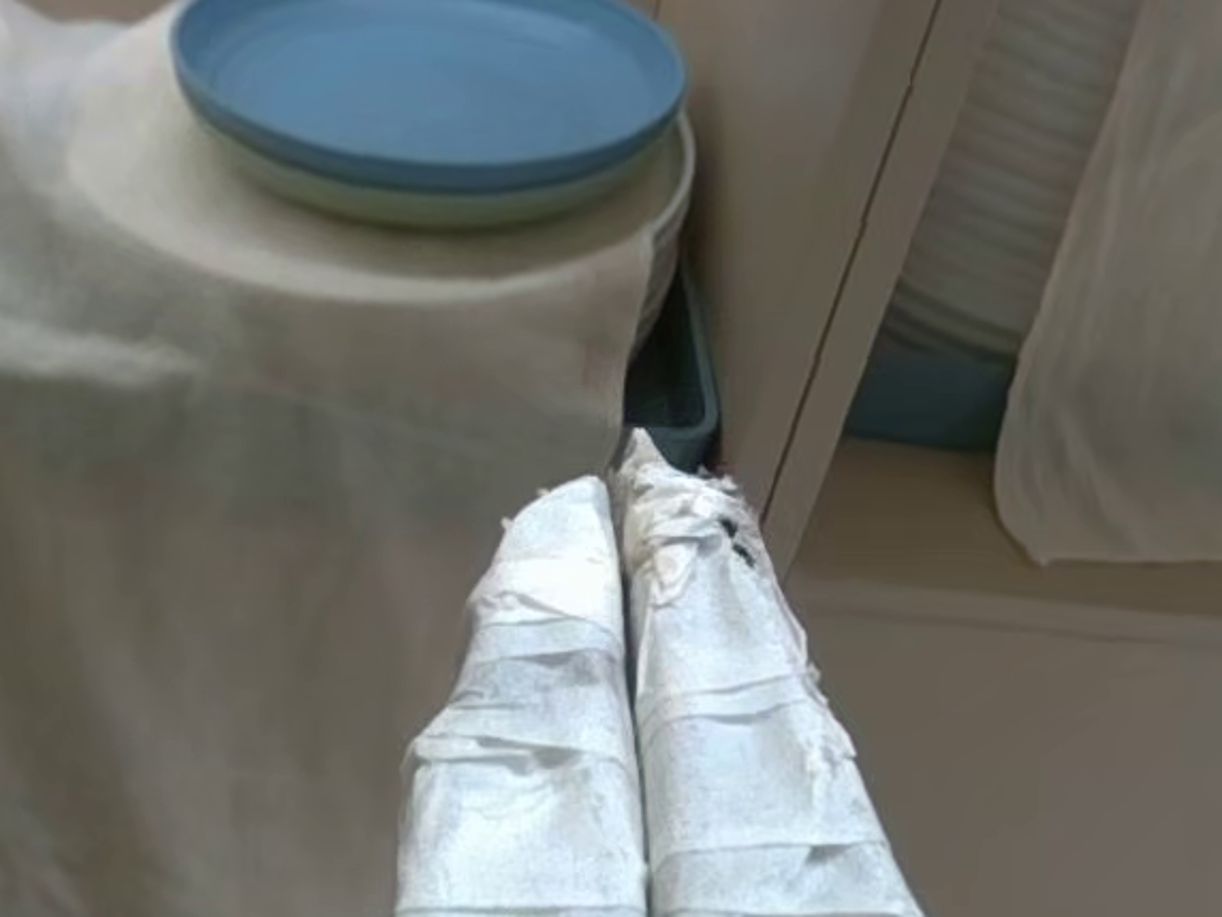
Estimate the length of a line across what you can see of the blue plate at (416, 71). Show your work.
Real size ≈ 19.1 cm
Opposite edges: (176, 60), (684, 84)
Apparent size = √((684 - 176)² + (84 - 60)²) = 509 px
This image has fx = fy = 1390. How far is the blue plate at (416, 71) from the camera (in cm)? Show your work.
Depth = focal length × real size / apparent size = 1390 × 19.1 / 509 = 52.2 cm
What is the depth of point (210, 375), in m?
0.459
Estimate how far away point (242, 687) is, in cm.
51.4
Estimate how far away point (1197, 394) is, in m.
0.531
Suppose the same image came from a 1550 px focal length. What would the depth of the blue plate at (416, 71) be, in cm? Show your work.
Depth = focal length × real size / apparent size = 1550 × 19.1 / 509 = 58.2 cm
